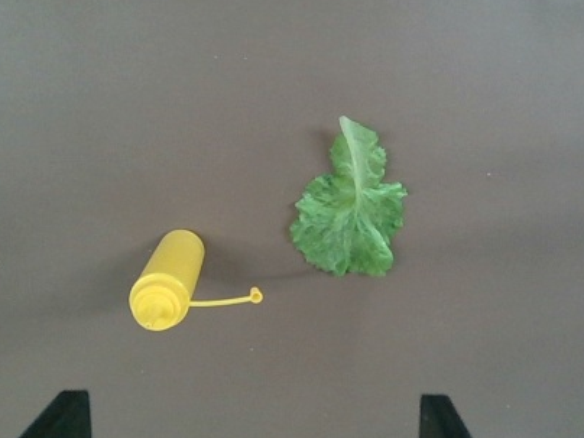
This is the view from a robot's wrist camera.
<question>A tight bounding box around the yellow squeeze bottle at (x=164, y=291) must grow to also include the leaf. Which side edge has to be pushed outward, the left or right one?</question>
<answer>right</answer>
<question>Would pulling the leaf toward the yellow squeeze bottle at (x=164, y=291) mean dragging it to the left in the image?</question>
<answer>yes</answer>
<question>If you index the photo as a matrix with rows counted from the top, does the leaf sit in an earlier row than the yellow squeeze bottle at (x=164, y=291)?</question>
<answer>yes</answer>
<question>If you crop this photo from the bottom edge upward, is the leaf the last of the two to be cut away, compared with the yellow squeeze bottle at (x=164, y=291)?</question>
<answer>yes</answer>
